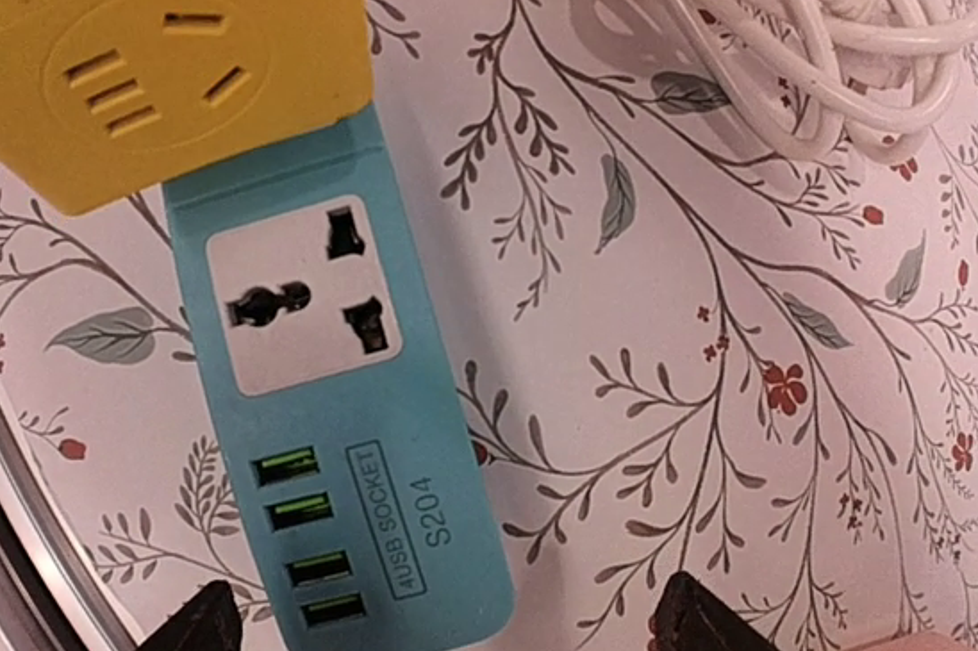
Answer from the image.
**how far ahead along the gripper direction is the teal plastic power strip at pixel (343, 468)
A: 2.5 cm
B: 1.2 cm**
A

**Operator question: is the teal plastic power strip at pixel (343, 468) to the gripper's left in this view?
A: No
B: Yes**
B

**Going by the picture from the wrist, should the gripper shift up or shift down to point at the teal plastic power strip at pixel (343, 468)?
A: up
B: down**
A

